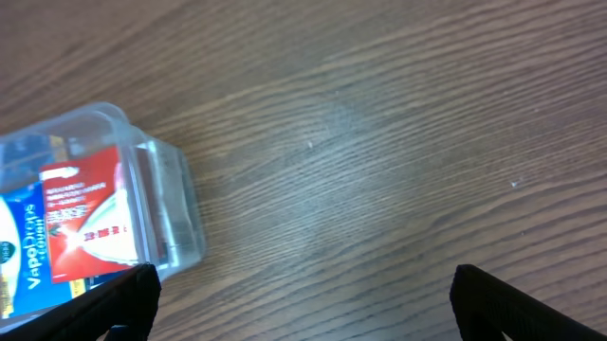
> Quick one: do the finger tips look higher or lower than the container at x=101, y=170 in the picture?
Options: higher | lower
lower
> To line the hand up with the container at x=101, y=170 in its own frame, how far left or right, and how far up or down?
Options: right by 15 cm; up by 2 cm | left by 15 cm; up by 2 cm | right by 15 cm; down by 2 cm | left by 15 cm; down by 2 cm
left by 15 cm; down by 2 cm
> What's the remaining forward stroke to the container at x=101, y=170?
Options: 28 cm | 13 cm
13 cm
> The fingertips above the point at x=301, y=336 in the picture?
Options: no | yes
yes
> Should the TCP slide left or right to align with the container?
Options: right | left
left
